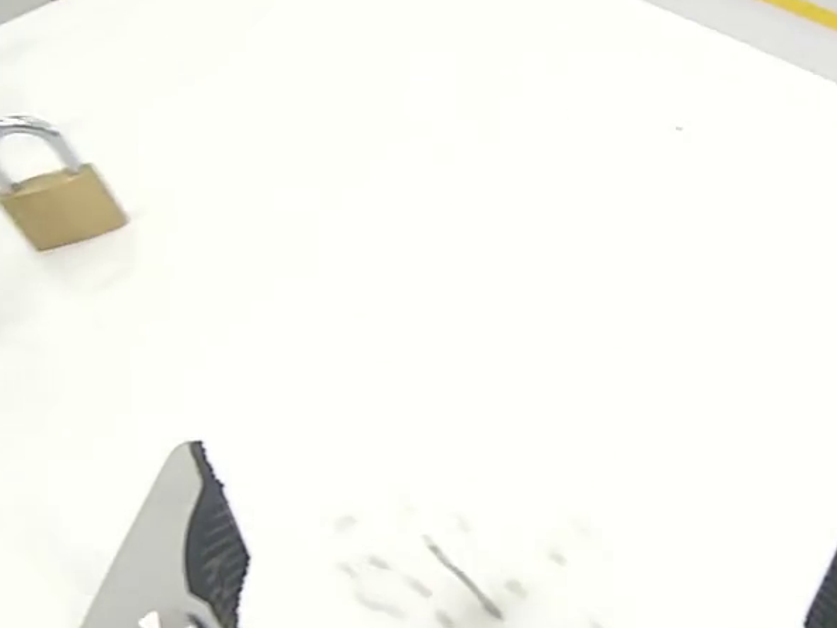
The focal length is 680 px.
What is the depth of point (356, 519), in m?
0.23
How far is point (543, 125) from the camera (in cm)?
36.3
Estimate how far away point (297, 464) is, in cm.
24.5
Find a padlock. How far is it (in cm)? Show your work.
Pixel: (64, 205)
Opposite edges: (7, 212), (77, 157)
Size in pixels = √((77 − 7)² + (212 − 157)²) = 89 px
Real size ≈ 4.1 cm
Distance from the camera = focal length × real size / size in pixels = 680 × 4.1 / 89 = 31.3 cm
